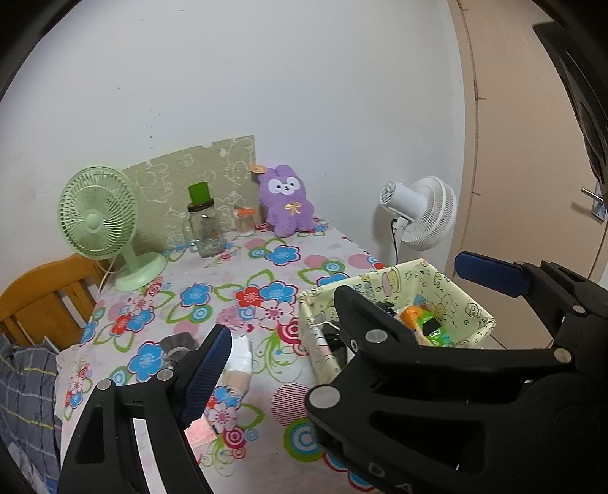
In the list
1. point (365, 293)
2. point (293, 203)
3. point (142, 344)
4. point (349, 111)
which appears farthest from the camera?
point (349, 111)

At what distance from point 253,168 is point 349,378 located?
0.676m

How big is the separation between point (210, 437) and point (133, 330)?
287 mm

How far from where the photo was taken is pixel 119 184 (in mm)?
342

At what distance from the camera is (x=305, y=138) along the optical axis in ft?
2.170

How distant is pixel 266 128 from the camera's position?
60.0cm

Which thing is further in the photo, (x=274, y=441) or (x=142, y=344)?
(x=142, y=344)

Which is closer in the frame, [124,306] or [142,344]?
[142,344]

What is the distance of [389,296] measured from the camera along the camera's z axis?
0.317 metres

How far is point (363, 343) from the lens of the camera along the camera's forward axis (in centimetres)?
6.9

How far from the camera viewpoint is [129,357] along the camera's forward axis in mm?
302

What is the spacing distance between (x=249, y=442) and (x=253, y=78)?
0.802m

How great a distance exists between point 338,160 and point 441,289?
61.3 centimetres

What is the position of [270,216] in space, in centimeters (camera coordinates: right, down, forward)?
(-9.9, -13.4, 62.6)

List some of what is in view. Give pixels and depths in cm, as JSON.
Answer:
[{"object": "fabric storage basket", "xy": [471, 300], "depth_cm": 23.2}]

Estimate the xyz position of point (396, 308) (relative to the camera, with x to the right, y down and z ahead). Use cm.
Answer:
(13.8, 6.6, 33.7)

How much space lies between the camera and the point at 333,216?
33.17 inches

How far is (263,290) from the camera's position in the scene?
1.456 ft
